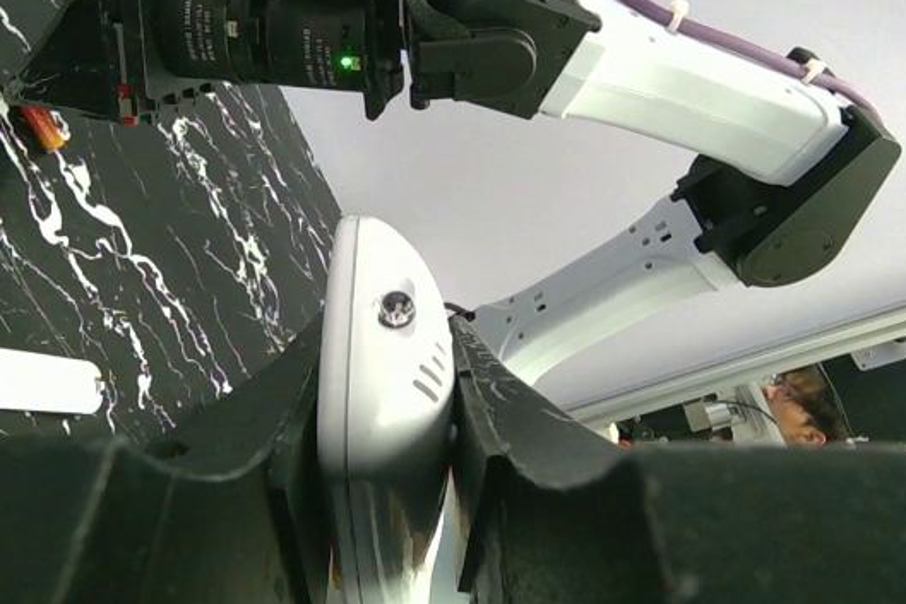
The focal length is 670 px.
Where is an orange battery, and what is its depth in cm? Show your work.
Pixel: (38, 117)
Edges: (30, 106), (59, 148)
Size in the image = √((59 - 30)² + (148 - 106)²) = 51 px
Real size ≈ 2.7 cm
Depth = focal length · real size / size in the image = 670 · 2.7 / 51 = 35.5 cm
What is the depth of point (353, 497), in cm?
8.9
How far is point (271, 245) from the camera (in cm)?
59.6
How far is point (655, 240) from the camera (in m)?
0.463
